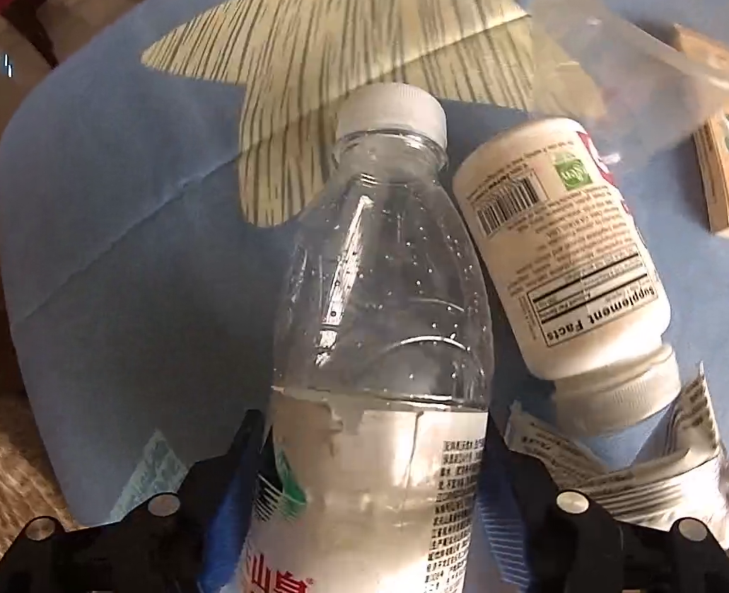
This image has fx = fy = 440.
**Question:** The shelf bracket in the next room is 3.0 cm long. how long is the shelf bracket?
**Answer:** The shelf bracket is 3.0 cm long.

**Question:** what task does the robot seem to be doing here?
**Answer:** picking up or placing a bottle

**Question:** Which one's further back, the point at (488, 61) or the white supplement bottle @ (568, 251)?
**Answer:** point at (488, 61)

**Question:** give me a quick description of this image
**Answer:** A wrist-camera view of a tabletop with a blue leaf-patterned cover, showing a clear drink bottle between black gripper fingers beside a white pill bottle and a crumpled wrapper.

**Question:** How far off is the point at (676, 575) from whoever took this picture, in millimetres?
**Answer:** 50

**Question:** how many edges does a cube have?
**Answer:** 12 edges

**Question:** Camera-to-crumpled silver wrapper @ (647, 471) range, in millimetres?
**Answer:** 87

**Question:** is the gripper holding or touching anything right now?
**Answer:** It has a clear plastic bottle with a white cap between its fingers, though it's hard to tell if the grip is closed.

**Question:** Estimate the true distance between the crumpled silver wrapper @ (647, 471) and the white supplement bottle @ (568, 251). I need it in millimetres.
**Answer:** 61

